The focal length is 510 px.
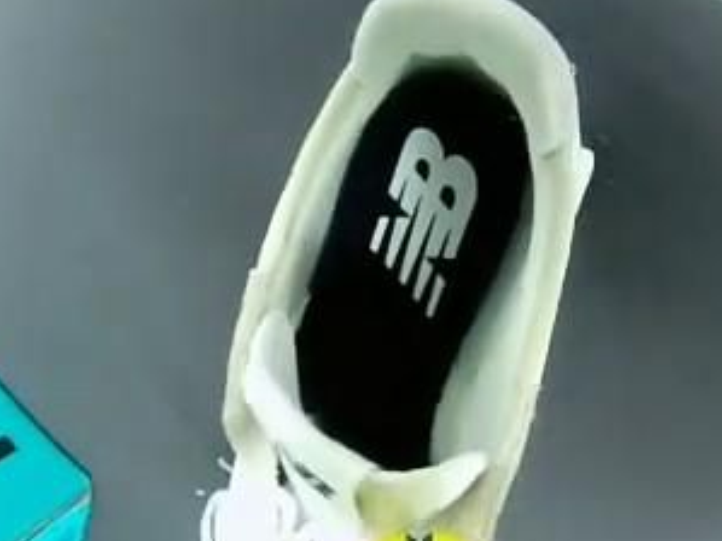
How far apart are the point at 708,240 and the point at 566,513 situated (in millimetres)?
142

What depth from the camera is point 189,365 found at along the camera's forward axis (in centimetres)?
24.0

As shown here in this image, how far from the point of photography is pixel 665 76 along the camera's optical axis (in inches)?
7.13

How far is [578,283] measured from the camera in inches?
7.76

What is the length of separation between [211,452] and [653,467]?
0.719ft

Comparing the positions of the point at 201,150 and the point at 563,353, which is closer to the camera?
the point at 563,353

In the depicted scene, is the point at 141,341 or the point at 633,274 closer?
the point at 633,274

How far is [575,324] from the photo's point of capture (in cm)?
19.9

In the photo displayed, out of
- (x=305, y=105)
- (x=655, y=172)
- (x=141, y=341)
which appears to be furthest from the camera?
(x=141, y=341)

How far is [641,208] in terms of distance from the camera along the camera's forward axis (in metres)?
0.19

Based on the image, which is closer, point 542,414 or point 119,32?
point 542,414

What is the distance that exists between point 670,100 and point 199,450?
11.04 inches

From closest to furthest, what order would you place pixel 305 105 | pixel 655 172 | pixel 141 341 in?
pixel 655 172, pixel 305 105, pixel 141 341

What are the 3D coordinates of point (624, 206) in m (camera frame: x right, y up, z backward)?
(0.107, 0.030, -0.190)

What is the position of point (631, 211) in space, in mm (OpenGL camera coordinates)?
(111, 28, -190)

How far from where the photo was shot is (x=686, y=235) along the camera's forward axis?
0.18 m

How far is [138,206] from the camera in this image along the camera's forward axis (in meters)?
0.24

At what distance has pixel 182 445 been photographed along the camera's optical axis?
247 mm

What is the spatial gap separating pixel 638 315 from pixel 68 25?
1.125 ft

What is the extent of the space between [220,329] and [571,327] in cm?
15.8

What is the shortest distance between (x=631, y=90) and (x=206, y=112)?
0.19 meters

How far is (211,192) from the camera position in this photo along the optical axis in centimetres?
23.0

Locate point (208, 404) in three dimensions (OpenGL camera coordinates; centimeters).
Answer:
(-7.7, -6.4, -24.0)
